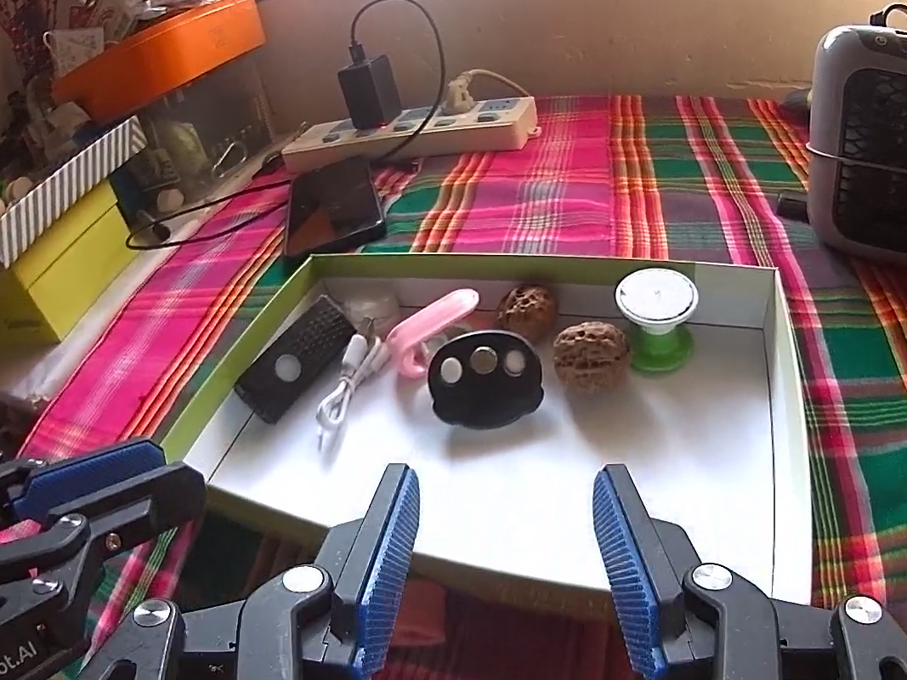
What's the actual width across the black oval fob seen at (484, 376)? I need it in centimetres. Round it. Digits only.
5
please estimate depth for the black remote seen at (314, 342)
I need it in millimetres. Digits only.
241
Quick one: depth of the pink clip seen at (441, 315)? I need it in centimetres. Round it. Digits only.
23
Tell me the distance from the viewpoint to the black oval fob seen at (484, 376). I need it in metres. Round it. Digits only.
0.21
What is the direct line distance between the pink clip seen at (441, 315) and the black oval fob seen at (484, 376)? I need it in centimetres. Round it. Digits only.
4
